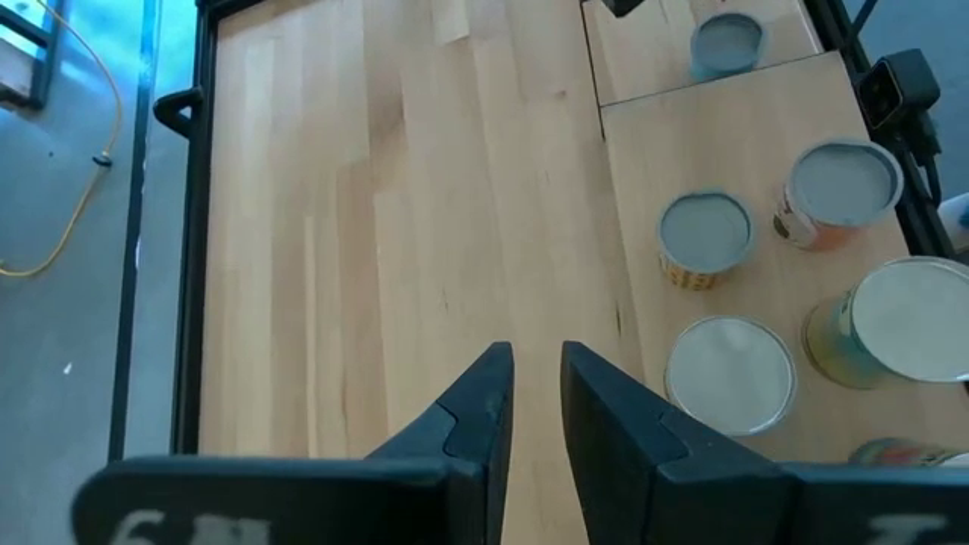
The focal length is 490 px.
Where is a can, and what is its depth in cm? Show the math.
Position in the image: (842, 188)
Opposite edges: (806, 151), (859, 230)
Size in the image = sqrt((859 - 806)**2 + (230 - 151)**2) = 95 px
True size ~ 6.2 cm
Depth = focal length * true size / size in the image = 490 * 6.2 / 95 = 32.0 cm
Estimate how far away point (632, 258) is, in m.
0.412
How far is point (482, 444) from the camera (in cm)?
6.2
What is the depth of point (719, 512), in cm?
4.5
